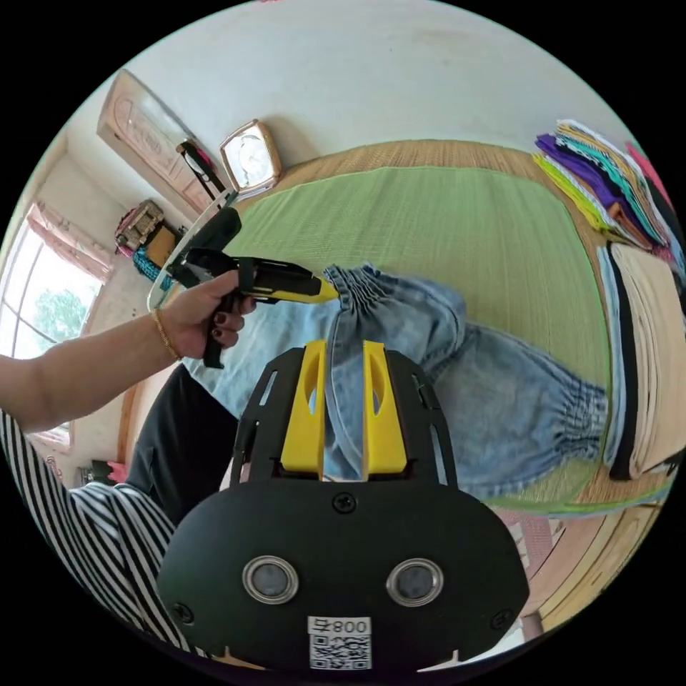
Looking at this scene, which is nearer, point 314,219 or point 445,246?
point 445,246

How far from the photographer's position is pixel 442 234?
0.329 m

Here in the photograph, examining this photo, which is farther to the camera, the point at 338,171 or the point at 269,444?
the point at 338,171

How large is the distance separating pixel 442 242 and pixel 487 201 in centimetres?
21.1

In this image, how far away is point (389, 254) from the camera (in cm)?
34.8

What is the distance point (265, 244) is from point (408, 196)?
1.358 feet

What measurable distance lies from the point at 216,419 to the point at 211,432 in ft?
0.105

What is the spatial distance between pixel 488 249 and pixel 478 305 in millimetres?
134

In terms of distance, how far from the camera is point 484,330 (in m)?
0.233

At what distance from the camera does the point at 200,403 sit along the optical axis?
0.362 meters

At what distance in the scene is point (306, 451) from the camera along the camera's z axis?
0.063 m

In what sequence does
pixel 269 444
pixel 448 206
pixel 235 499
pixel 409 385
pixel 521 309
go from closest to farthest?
pixel 235 499 → pixel 269 444 → pixel 409 385 → pixel 521 309 → pixel 448 206

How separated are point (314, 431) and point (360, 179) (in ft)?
2.278

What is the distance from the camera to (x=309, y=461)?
0.060 m

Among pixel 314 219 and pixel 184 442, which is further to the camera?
pixel 314 219

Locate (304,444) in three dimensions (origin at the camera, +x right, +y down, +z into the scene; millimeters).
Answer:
(-15, 33, 65)

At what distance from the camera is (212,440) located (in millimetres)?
346

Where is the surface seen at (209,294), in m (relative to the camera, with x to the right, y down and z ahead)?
(-0.133, -0.054, 0.165)

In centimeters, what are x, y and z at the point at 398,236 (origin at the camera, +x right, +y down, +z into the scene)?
(10.6, -22.6, 35.8)

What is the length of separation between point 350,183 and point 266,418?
681 mm

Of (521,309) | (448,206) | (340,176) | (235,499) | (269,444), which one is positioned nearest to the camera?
(235,499)

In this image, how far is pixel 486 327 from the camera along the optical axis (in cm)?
23.8

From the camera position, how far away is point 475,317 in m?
0.258
